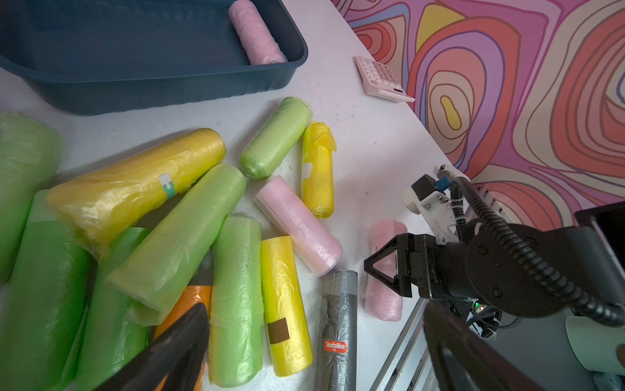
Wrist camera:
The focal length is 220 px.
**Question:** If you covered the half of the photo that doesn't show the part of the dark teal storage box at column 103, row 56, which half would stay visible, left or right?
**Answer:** left

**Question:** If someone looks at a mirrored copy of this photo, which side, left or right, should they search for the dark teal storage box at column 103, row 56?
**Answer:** right

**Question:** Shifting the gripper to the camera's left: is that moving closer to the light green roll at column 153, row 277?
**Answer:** yes

